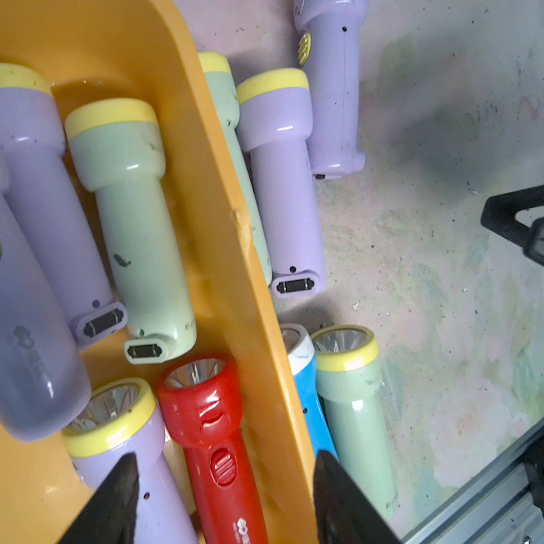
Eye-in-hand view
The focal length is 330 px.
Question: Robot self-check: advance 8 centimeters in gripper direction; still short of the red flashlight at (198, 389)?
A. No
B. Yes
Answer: A

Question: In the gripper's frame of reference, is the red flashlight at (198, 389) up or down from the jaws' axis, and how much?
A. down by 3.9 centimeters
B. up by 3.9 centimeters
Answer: A

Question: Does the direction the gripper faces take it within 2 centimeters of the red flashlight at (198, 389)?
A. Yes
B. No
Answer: B

